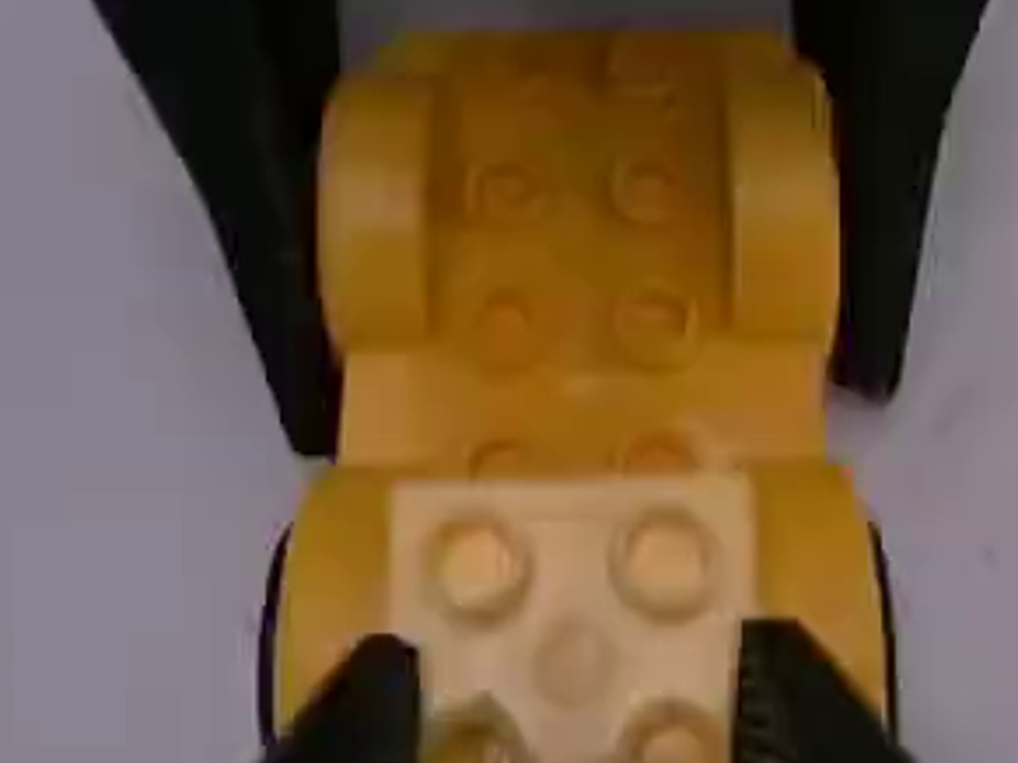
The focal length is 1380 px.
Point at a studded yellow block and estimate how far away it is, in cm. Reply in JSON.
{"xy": [578, 229], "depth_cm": 15.1}
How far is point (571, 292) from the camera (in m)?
0.148
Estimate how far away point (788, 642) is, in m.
0.087
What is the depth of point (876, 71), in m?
0.138
